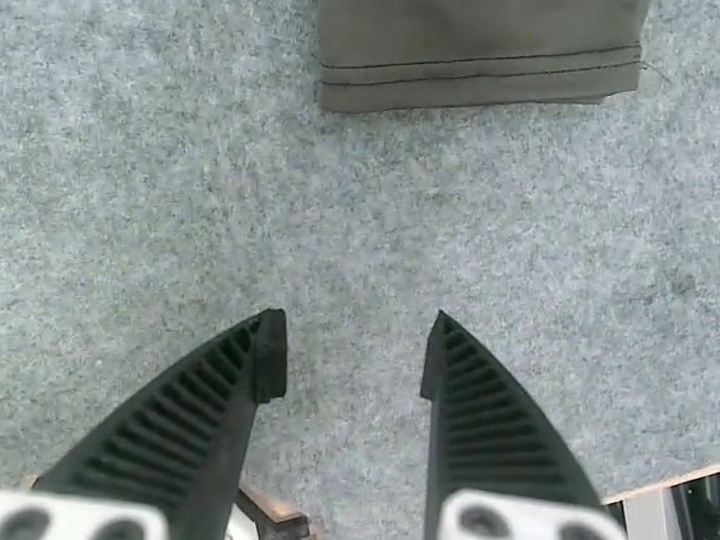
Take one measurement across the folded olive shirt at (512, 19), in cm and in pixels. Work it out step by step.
Physical size: about 13.9 cm
Opposite edges: (318, 19), (644, 19)
Size in the image = 644 - 318 = 326 px
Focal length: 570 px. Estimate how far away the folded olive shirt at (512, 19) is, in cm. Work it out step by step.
Depth = focal length * physical size / size in the image = 570 * 13.9 / 326 = 24.3 cm
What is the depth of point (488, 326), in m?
0.277
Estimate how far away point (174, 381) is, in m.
0.104
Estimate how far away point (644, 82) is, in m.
0.273
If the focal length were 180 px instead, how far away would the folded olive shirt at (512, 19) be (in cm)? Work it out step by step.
Depth = focal length * physical size / size in the image = 180 * 13.9 / 326 = 7.7 cm
